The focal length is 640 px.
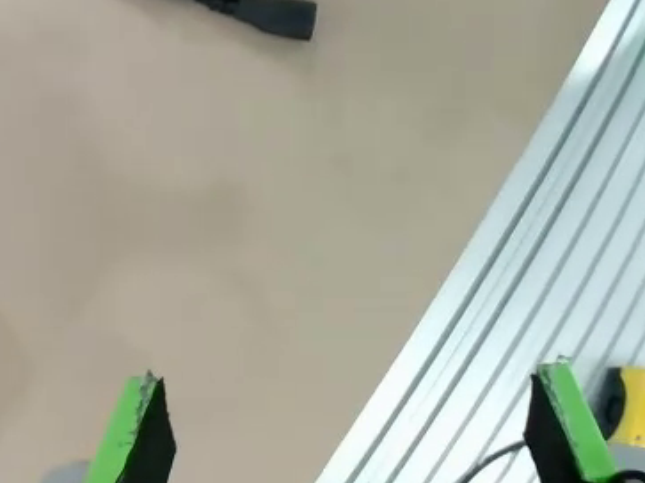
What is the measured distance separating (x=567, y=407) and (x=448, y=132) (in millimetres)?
281

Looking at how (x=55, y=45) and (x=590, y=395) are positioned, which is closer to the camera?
(x=55, y=45)

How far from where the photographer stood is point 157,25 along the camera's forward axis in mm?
351

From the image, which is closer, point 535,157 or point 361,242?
point 361,242

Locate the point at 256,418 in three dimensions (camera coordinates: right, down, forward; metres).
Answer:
(-0.038, 0.101, 0.357)

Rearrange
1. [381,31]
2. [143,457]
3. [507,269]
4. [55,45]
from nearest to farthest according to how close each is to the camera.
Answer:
1. [143,457]
2. [55,45]
3. [381,31]
4. [507,269]

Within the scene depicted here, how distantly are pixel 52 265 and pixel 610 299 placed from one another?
0.474 meters

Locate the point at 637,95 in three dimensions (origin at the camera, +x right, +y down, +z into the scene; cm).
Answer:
(30.8, -14.3, 56.9)

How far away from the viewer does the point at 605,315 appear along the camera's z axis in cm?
55.7

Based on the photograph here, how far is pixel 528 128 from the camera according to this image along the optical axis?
0.390 metres

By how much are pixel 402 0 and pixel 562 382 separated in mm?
308

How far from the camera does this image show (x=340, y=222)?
36.8 centimetres

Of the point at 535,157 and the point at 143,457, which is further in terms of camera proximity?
the point at 535,157

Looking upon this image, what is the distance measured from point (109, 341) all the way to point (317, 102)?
0.180 metres

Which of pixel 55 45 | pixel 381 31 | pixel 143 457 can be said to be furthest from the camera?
pixel 381 31

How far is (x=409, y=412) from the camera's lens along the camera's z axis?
1.721ft

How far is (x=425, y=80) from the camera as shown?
0.378 metres

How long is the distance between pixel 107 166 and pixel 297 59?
12.5 centimetres

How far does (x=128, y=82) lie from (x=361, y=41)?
139mm

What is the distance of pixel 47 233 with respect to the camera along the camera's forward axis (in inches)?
13.32

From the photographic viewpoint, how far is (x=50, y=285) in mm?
338

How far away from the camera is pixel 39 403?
33.5cm

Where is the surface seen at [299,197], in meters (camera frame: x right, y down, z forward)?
(-0.013, -0.025, 0.364)
